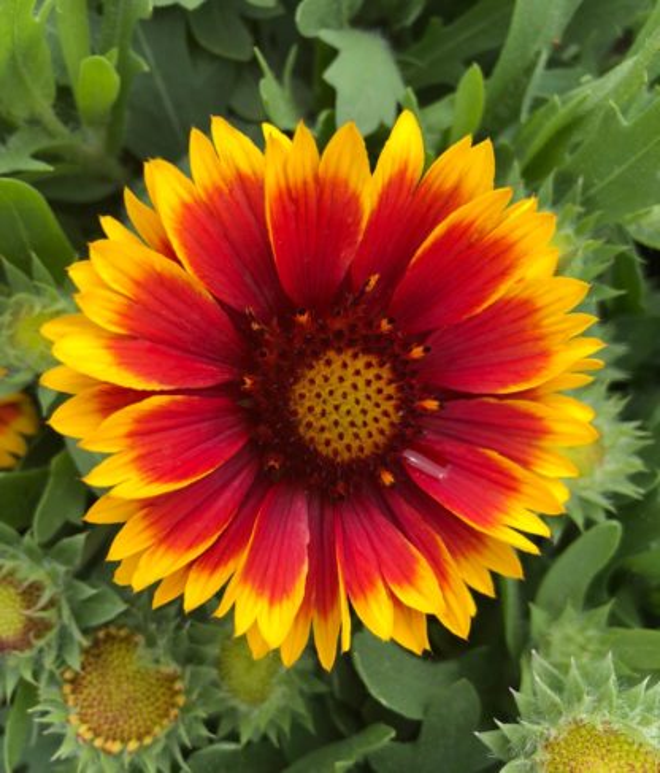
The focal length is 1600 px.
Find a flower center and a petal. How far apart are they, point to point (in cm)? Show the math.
Flower center: at (335, 396), depth ≈ 21.7 cm
Petal: at (221, 219), depth ≈ 20.3 cm
Gap across the image ≈ 2.7 cm
Depth gap = 21.7 - 20.3 = 1.4 cm
Straight-line distance = √(gap across the image² + depth gap²) = √(2.7² + 1.4²) = 3.0 cm
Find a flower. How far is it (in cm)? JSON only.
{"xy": [324, 384], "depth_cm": 21.8}
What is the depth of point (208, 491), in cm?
20.9
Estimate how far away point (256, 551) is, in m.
0.205
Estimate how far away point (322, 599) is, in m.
0.209
